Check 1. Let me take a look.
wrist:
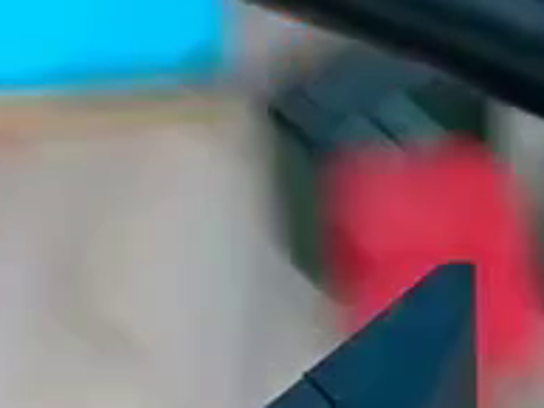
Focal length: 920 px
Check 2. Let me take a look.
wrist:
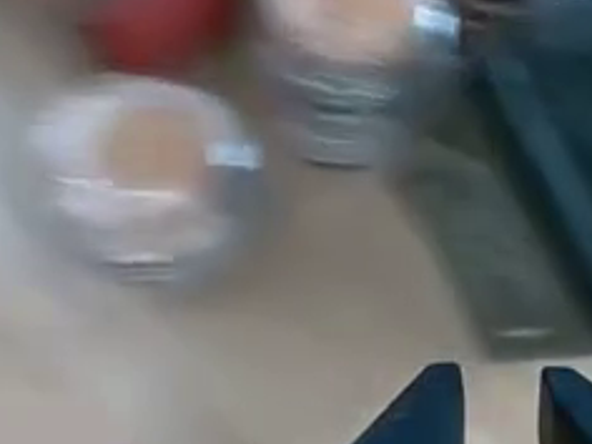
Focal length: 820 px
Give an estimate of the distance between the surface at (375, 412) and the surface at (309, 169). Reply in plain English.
Looks like 7.7 centimetres.
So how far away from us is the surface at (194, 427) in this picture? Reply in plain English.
I'd say 24.0 centimetres.
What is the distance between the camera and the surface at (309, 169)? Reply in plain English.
The surface at (309, 169) sits about 25.5 centimetres away.
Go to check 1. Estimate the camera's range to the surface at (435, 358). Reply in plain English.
The depth is 7.9 centimetres.
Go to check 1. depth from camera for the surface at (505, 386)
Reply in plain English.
29.1 centimetres, roughly.
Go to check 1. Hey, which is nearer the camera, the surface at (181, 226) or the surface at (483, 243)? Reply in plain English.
Looks like the surface at (483, 243).
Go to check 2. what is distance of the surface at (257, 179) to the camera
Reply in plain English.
25.4 centimetres.
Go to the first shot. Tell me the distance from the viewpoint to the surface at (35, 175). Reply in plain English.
Estimated at 36.8 centimetres.
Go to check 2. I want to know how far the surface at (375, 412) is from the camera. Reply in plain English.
Looks like 24.1 centimetres.
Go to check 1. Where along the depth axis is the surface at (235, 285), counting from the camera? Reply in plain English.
Depth: 32.8 centimetres.
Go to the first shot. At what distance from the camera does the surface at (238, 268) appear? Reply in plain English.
I'd say 33.2 centimetres.
